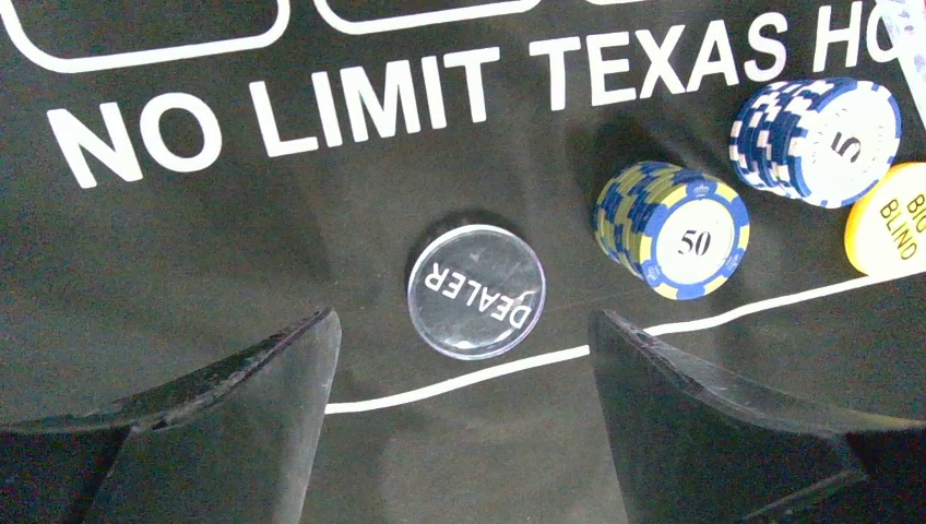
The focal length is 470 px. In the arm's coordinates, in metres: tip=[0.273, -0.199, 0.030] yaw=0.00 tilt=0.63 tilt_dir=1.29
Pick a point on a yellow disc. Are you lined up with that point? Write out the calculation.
Yellow disc: at (886, 228)
Spot straight below the gripper: (447, 296)
Gap right in the picture ≈ 0.187 m
Gap up in the picture ≈ 0.017 m
Picture right, in the arm's axes = (cos(yaw), sin(yaw)) = (cos(0.00), sin(0.00)) = (1.000, 0.000)
Picture up, in the arm's axes = (-sin(yaw), cos(yaw)) = (0.000, 1.000)
Move = gap right · picture right + gap up · picture up = 0.187 · (1.000, 0.000) + 0.017 · (0.000, 1.000) = (0.187, 0.017) m
New position = tip + move = (0.273, -0.199) + (0.187, 0.017) = (0.460, -0.182) m
Distance to move = √(0.187² + 0.017²) = 0.188 m
Lined up (within 0.02 m)? 0.188 ≥ 0.02, so no
